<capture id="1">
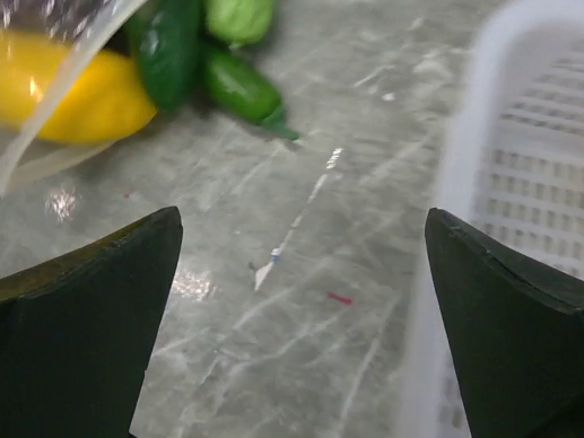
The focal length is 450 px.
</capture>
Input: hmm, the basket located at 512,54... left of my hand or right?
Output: right
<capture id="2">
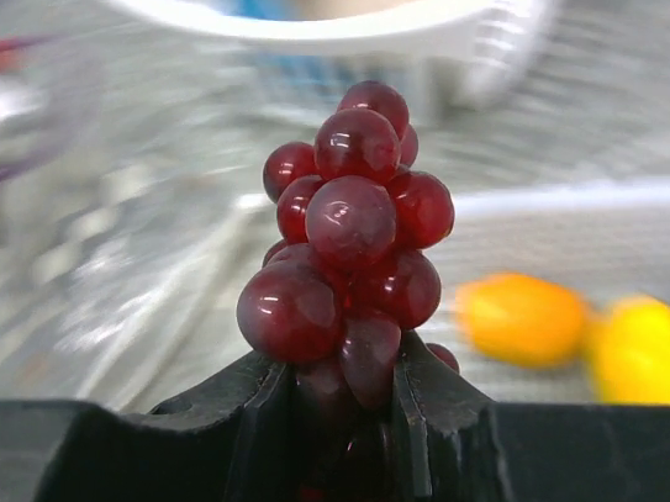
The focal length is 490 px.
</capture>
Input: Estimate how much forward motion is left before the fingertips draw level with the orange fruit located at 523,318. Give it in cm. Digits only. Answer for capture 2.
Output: 10.0
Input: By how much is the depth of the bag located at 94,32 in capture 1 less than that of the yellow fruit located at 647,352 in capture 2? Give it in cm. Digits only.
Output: 8.8
